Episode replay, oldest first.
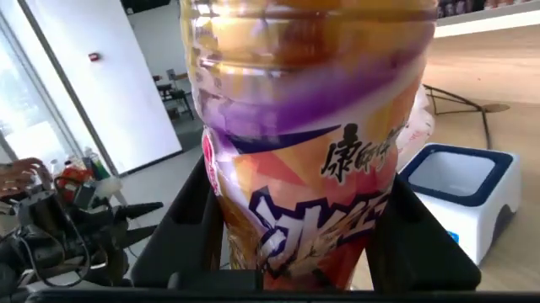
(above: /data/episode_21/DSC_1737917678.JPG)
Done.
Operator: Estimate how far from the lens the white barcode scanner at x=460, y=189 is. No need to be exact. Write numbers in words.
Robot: Twenty-six centimetres
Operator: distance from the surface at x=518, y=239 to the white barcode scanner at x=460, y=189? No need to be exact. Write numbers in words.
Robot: Eight centimetres
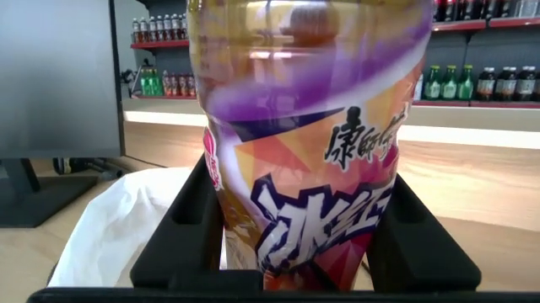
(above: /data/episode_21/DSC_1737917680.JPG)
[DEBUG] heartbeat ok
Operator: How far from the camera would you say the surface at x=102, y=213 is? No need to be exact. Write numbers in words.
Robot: Thirty-one centimetres
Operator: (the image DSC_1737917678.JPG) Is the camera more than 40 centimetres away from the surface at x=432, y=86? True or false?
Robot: True
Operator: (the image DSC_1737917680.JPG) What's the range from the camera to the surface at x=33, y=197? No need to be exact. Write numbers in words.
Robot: Fifty-six centimetres
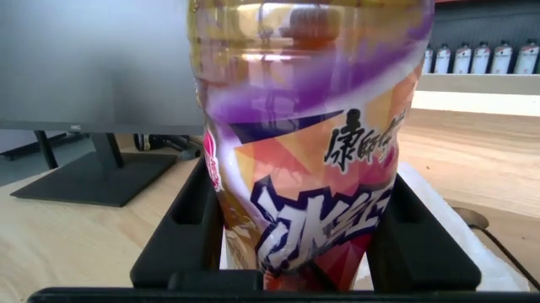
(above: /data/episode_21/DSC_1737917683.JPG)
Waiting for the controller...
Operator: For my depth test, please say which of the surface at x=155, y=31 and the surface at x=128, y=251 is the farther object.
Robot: The surface at x=155, y=31
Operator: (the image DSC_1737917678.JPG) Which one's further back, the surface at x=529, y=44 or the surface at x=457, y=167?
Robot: The surface at x=529, y=44
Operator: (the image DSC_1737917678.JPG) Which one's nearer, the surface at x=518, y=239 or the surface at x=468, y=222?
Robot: The surface at x=468, y=222
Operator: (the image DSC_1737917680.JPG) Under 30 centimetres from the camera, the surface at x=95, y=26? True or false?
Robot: False
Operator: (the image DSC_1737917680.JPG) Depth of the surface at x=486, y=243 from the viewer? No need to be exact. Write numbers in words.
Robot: Thirty-seven centimetres
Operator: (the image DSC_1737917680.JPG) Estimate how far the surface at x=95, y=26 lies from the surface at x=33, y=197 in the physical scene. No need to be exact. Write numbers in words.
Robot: Thirty-seven centimetres
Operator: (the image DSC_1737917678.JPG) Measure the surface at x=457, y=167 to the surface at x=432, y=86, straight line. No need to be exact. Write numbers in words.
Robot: Forty-nine centimetres
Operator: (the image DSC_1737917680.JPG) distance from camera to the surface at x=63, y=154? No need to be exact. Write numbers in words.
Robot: Fifty-three centimetres
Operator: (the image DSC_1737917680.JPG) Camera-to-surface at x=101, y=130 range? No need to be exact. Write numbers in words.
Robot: Fifty-one centimetres
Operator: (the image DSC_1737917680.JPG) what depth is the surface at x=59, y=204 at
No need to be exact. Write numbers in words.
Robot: Fifty-three centimetres
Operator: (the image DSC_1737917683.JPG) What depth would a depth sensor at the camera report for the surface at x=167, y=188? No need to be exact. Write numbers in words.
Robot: Forty-nine centimetres
